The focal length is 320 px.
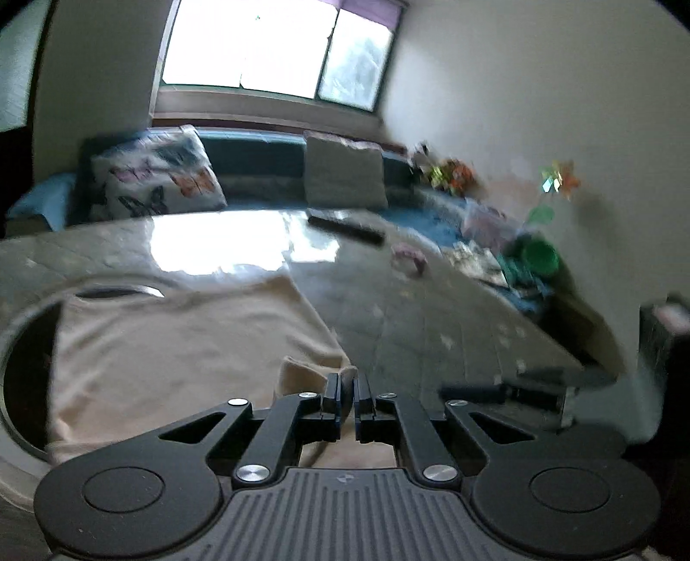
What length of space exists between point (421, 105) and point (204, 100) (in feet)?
5.862

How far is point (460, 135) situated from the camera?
2100mm

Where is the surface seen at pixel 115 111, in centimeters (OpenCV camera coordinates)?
(-132.3, -108.8, 122.1)

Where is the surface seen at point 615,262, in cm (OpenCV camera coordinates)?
(149.8, -22.6, 132.2)

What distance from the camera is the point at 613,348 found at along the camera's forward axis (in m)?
1.374

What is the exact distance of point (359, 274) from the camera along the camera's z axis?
49.2cm

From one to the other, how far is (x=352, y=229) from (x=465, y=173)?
186.7 centimetres

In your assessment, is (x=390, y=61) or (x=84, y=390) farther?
(x=390, y=61)

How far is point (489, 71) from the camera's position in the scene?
1.737m

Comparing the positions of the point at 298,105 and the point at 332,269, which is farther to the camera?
the point at 298,105

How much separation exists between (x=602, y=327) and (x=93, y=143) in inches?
120.17

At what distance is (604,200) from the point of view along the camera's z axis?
4.319 feet

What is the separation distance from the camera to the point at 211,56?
5.964ft

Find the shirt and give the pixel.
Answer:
(172, 345)

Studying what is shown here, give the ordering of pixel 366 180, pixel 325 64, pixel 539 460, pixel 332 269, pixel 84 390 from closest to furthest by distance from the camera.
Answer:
1. pixel 539 460
2. pixel 84 390
3. pixel 332 269
4. pixel 366 180
5. pixel 325 64

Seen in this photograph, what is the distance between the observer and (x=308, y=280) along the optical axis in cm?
44.1

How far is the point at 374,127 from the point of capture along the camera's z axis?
2.802 m

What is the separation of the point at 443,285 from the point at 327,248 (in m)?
0.207
